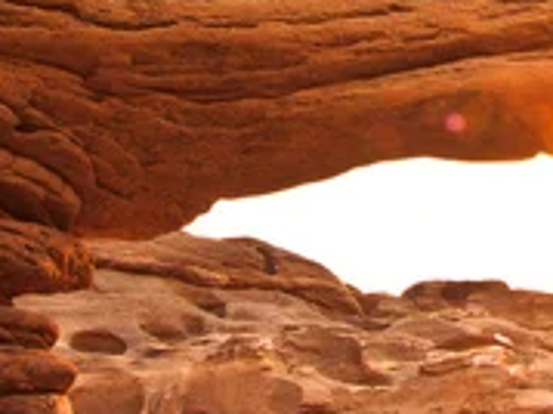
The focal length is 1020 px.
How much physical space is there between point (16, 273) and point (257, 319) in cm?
2179

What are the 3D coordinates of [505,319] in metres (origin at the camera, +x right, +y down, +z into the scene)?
(7.50, 3.69, 32.80)

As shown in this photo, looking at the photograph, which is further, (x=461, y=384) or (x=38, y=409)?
(x=461, y=384)

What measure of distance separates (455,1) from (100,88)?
3.38 m

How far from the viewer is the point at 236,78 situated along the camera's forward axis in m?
9.61

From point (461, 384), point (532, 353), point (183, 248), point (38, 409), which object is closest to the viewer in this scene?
point (38, 409)

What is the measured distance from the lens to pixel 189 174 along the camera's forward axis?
10287 millimetres

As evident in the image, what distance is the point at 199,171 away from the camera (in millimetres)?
10261

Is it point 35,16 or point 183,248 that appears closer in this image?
point 35,16

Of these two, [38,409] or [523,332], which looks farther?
[523,332]

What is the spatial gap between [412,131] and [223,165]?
74.4 inches

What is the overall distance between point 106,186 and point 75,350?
1786cm

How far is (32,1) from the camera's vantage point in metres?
9.22

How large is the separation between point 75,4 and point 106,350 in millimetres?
19332

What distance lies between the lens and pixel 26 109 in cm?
945

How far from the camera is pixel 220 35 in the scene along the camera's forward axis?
30.9 feet

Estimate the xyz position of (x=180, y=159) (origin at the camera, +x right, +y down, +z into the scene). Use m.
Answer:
(-0.90, -0.46, 10.11)

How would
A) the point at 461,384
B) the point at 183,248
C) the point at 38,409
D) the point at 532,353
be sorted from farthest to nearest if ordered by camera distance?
1. the point at 183,248
2. the point at 532,353
3. the point at 461,384
4. the point at 38,409

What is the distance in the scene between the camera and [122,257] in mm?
30986

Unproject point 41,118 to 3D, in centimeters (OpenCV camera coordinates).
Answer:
(-208, -78, 954)

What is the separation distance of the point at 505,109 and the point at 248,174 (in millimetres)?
2647

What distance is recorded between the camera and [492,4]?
31.3 ft

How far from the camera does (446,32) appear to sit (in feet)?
31.0
